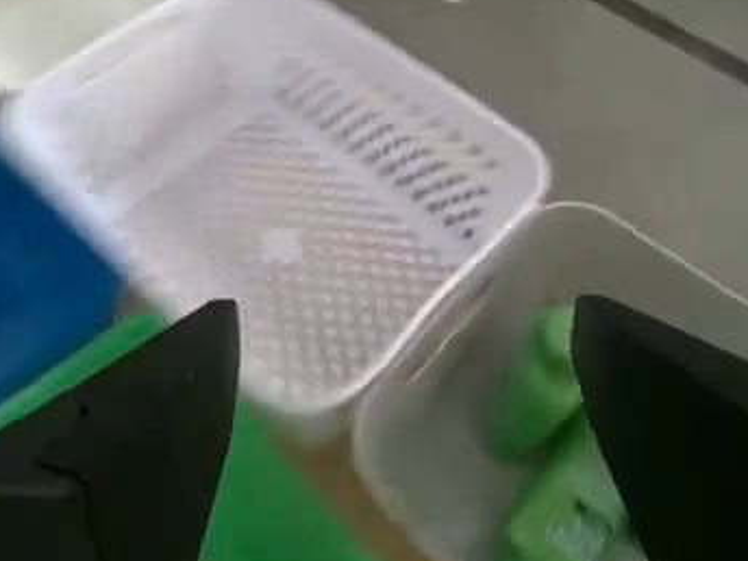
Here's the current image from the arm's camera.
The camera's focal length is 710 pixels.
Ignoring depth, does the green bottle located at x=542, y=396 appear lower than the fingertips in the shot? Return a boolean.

True.

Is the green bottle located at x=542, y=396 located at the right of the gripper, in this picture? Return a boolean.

true

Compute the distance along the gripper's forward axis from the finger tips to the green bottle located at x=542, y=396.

Approximately 9.9 centimeters.

